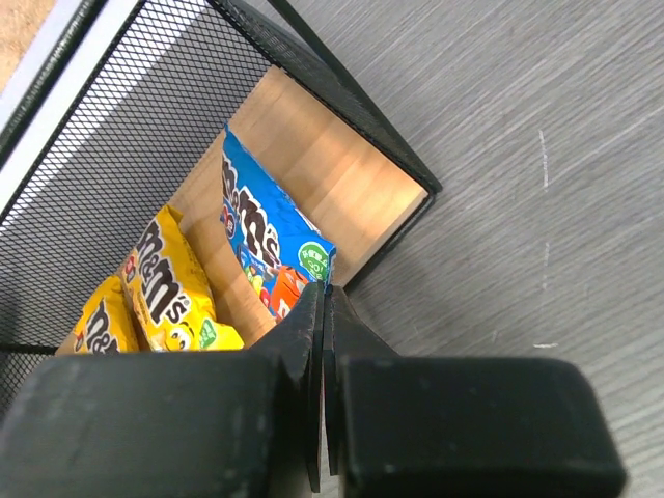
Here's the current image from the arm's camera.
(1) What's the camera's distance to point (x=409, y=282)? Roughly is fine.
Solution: I'd say 20 centimetres.
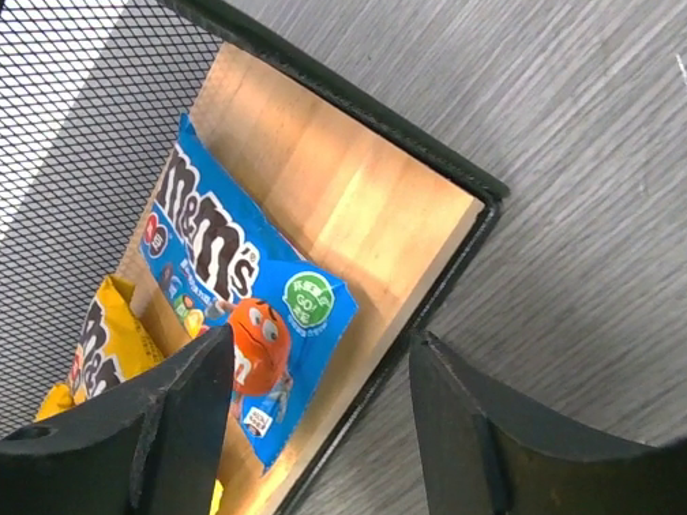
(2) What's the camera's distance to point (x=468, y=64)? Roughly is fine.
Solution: I'd say 17 centimetres.
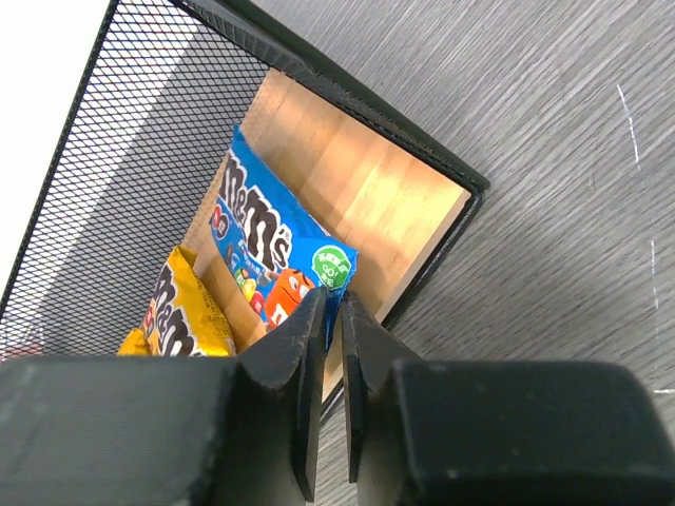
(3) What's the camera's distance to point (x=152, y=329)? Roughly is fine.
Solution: I'd say 24 centimetres.
